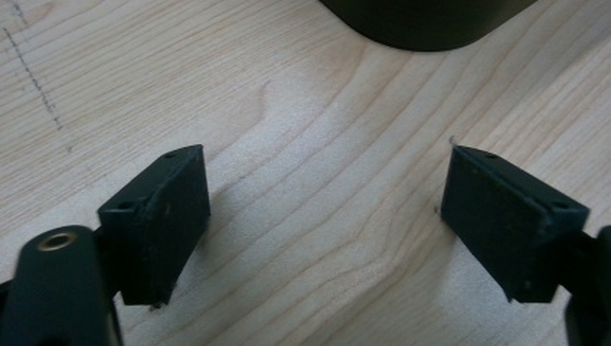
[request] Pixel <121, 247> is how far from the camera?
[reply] 2.4 inches
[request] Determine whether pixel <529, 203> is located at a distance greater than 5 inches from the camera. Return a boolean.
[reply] False
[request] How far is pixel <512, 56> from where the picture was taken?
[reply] 5.0 inches
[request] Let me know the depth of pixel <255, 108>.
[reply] 4.6 inches
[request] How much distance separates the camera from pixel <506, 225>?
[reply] 2.7 inches
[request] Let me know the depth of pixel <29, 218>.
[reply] 3.8 inches
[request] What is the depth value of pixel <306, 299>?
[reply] 3.5 inches
